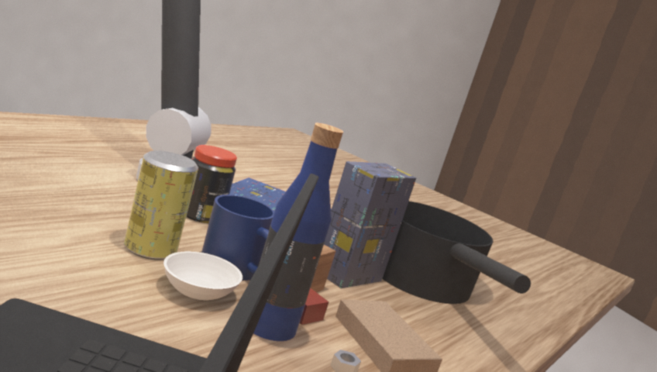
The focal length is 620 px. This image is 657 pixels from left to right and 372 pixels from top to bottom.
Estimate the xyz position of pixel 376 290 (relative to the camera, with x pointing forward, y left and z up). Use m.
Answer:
(0.873, -0.068, -0.146)

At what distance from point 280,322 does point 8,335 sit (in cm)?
25.6

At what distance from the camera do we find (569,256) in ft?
4.485

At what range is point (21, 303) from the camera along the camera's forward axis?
0.570 m

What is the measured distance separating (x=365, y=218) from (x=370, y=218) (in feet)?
0.039

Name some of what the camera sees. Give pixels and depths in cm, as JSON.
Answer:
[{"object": "box", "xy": [386, 337], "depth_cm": 69.1}, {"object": "mug", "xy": [238, 232], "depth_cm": 75.3}, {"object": "pot", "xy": [441, 259], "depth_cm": 87.5}, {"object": "bottle", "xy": [305, 239], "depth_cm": 63.2}]

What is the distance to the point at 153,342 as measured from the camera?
0.572 meters

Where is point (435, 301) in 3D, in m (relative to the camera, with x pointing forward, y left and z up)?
(0.894, -0.154, -0.166)

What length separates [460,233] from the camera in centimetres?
101.5

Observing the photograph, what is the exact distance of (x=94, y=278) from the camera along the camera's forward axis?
0.676m

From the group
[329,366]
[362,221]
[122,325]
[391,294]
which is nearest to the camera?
[122,325]

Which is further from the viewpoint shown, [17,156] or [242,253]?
[17,156]

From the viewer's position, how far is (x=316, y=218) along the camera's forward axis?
630 millimetres

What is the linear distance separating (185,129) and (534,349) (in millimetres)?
602

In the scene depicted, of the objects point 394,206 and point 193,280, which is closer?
point 193,280

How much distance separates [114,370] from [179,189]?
0.267 m

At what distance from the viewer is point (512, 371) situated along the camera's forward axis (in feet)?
2.479

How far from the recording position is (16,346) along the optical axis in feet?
1.675
